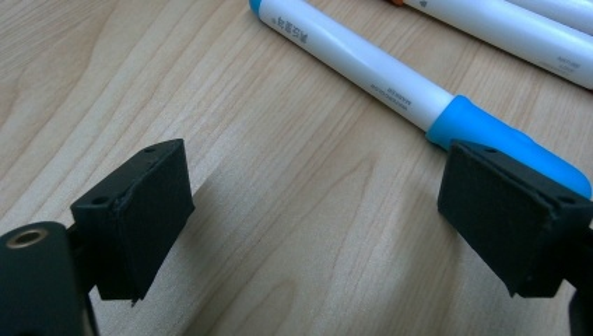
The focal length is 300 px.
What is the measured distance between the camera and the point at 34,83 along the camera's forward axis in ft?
0.387

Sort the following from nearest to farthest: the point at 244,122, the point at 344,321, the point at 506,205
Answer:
the point at 506,205
the point at 344,321
the point at 244,122

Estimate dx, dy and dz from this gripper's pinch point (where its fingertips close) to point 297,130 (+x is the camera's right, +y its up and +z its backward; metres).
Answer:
(-0.005, 0.009, -0.003)

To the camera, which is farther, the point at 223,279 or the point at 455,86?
the point at 455,86

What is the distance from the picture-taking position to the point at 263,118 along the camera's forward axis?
0.369ft

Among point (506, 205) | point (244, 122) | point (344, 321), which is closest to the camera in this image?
point (506, 205)

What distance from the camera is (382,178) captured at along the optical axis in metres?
0.104

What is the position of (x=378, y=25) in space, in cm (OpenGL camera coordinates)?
(3.5, 6.2, -13.1)

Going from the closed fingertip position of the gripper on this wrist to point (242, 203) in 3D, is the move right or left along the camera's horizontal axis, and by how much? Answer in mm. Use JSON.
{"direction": "left", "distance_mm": 22}

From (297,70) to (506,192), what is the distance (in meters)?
0.085

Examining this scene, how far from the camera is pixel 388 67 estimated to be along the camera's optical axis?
10.4 cm

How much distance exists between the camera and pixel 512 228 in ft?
0.198

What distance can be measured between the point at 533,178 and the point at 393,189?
0.045m

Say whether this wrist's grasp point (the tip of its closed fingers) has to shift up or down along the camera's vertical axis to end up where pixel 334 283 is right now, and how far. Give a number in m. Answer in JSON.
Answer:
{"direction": "down", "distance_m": 0.039}

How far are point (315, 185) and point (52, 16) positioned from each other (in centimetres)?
13.7

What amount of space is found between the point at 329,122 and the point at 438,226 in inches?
2.01

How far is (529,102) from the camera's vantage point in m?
0.117

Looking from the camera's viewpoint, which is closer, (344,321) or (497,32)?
(344,321)

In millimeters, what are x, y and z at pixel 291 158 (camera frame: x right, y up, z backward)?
(-2, 3, -106)

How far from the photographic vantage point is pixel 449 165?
0.083 m

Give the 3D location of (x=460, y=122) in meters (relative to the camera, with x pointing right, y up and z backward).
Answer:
(0.052, 0.014, -0.096)

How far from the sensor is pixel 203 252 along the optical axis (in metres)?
0.094

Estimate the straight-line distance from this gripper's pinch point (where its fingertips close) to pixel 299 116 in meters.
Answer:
0.016

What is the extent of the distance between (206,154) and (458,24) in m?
0.115

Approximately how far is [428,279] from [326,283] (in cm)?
3.1

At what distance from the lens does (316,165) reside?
10.5 centimetres

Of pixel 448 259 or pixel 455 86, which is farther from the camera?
pixel 455 86
